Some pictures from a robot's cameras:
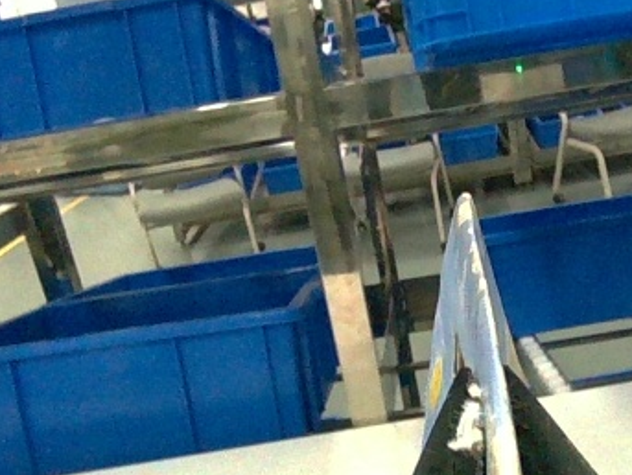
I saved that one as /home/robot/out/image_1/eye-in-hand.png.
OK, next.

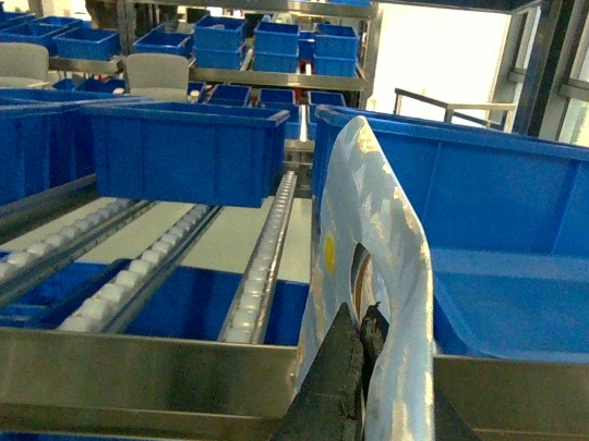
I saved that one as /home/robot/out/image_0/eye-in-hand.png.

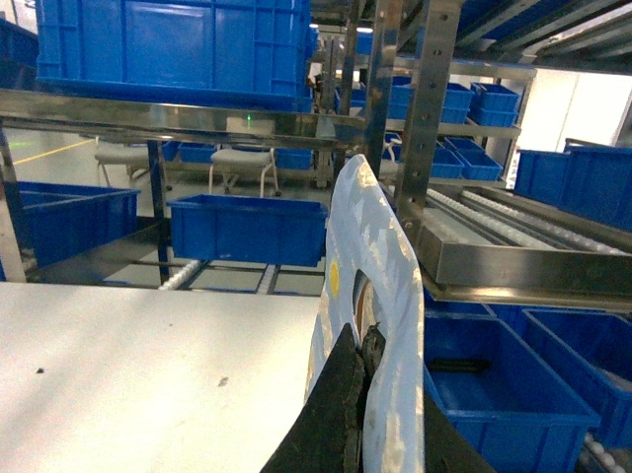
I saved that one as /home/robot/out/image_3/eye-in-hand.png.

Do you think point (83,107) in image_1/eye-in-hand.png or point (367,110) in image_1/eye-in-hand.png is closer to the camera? point (367,110) in image_1/eye-in-hand.png
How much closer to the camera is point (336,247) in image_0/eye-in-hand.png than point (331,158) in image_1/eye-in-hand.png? 57.8 cm
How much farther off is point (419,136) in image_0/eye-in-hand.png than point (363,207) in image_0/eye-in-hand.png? 39.3 cm
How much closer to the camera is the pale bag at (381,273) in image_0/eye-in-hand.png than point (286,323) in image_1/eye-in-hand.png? 75.2 cm
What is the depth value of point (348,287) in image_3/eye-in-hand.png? 11.0 cm
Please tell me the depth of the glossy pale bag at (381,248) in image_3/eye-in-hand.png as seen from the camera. 8.7 cm
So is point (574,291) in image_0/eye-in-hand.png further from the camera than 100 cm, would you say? no
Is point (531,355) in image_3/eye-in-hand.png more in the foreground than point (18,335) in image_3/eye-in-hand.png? no
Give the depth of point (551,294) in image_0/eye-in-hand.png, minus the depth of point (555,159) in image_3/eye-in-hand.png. -68.8 cm
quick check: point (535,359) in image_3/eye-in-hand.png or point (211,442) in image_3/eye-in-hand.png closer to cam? point (211,442) in image_3/eye-in-hand.png
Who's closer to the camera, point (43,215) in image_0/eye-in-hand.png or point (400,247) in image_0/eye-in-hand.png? point (400,247) in image_0/eye-in-hand.png
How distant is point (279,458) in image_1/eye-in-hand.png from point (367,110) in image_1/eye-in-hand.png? 35.4 cm
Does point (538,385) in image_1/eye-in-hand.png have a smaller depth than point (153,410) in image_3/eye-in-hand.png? no
